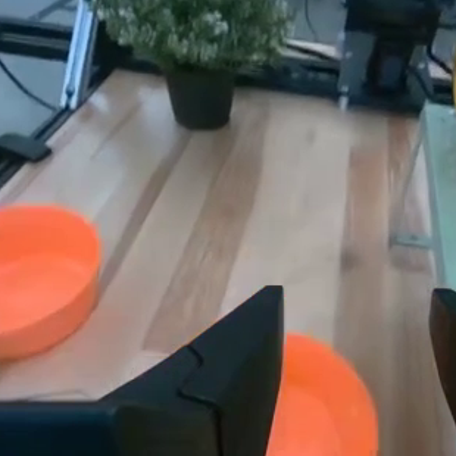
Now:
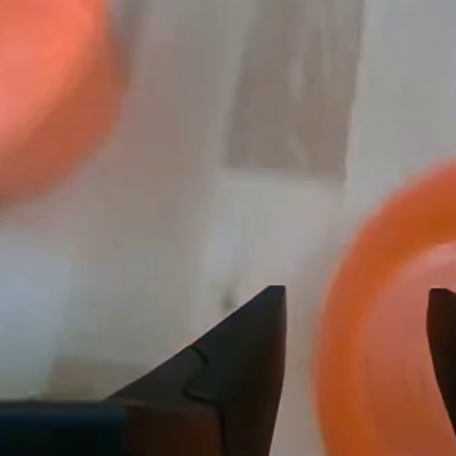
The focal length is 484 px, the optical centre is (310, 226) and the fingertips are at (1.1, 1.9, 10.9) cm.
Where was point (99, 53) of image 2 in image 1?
[87, 291]
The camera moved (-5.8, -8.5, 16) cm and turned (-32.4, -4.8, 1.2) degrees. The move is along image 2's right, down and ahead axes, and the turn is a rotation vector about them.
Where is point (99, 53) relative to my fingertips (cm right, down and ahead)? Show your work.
In image 1: (87, 291)
Lens distortion: too large to triangulate
Depth by eye ≈ 16.1 cm
Right of the camera = (x - centre x) × depth / focal length = (99 - 310) × 16.1 / 484 = -7.0 cm
Down from the camera = (y - centre y) × depth / focal length = (53 - 226) × 16.1 / 484 = -5.8 cm
From the fingertips = (right, down, depth) - fingertips = (-7.0, -5.8, 16.1) - (1.1, 1.9, 10.9) = (-8.1, -7.7, 5.2) cm
Is that point where the fingertips would close? no
